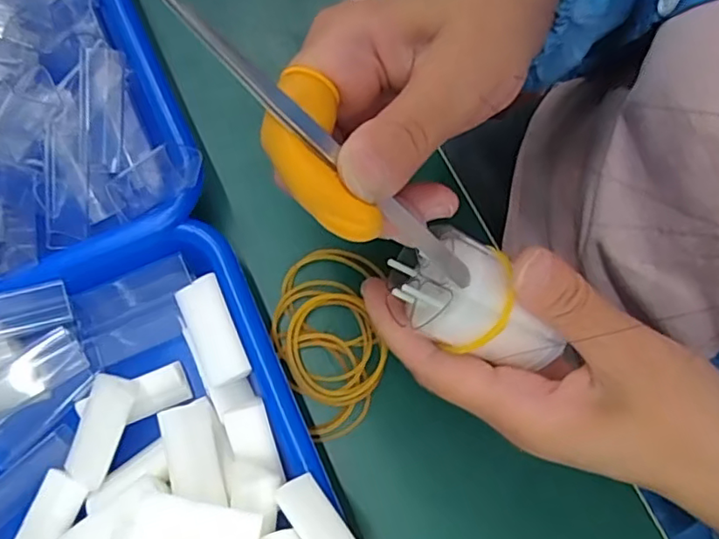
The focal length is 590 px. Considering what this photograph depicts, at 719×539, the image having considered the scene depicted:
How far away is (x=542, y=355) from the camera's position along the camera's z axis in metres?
0.227

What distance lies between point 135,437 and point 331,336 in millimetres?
99

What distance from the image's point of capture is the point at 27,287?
24.6cm

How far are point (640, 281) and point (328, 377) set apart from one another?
0.156 metres

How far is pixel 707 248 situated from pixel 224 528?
222 mm

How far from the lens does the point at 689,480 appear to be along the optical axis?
0.206 metres

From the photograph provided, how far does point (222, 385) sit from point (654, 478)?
0.166 m

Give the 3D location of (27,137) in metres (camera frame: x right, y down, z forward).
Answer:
(-0.153, -0.060, 0.265)

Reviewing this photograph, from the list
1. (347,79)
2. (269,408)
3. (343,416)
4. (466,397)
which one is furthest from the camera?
(343,416)

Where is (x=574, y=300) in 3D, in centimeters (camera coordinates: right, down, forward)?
(7.2, 1.1, 20.5)

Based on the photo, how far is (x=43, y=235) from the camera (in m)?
0.272

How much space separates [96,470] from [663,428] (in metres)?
0.216

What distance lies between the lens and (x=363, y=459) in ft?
0.857

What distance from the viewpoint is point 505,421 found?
20.8 centimetres

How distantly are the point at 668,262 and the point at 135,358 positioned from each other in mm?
247

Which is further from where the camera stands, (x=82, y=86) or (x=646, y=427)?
(x=82, y=86)

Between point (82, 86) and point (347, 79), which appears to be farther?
point (82, 86)

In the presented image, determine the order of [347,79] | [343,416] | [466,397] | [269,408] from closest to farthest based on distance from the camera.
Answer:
[347,79], [466,397], [269,408], [343,416]

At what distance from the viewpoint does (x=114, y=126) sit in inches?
11.20

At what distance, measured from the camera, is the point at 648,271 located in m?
0.286

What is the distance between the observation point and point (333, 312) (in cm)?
28.2

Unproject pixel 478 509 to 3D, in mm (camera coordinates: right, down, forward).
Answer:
(53, 109, 267)

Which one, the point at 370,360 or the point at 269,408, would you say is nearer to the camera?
the point at 269,408
